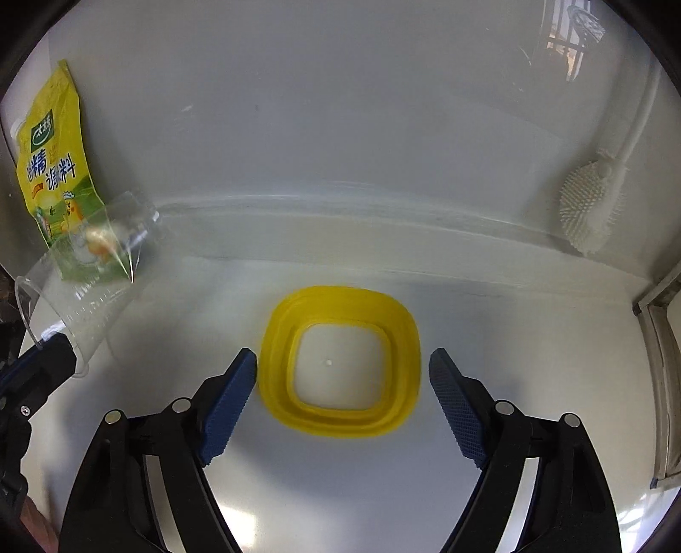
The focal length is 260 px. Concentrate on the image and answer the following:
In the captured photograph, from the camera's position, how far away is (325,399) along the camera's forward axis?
0.11 meters

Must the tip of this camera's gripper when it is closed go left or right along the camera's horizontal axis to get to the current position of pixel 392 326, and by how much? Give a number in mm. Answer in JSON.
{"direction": "right", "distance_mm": 23}

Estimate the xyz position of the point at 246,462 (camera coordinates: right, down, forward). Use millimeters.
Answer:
(-42, 76, 92)

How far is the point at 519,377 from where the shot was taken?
0.12 meters

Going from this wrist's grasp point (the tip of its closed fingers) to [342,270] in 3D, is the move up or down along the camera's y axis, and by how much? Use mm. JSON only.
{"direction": "up", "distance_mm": 47}

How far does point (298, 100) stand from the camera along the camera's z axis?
0.268ft

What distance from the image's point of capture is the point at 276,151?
0.10 metres

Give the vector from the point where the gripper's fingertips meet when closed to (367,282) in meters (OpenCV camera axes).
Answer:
(0.012, -0.041, 0.011)

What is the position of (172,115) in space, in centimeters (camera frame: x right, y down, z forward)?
(-7.8, -8.1, 8.1)

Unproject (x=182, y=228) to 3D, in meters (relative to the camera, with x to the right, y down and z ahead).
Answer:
(-0.093, -0.036, 0.128)

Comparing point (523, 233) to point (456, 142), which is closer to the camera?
point (456, 142)

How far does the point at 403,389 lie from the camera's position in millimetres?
111

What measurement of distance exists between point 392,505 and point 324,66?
17.8 cm

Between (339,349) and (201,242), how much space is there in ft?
0.32

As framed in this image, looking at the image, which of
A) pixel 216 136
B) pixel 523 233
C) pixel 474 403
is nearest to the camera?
pixel 474 403

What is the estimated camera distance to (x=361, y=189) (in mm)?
117

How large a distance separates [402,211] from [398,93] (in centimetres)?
5.9

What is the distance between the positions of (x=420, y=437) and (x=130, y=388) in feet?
0.50

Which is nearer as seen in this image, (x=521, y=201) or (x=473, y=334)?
(x=521, y=201)

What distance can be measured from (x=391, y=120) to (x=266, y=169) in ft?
0.20

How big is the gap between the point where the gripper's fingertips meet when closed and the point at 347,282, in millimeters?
42

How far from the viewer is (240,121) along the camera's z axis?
8.8 cm

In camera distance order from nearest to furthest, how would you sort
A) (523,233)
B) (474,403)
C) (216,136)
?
(474,403)
(216,136)
(523,233)

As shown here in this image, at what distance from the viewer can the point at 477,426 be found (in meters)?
0.06

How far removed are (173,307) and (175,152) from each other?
85 millimetres

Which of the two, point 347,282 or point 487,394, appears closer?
point 487,394

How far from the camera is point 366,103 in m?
0.08
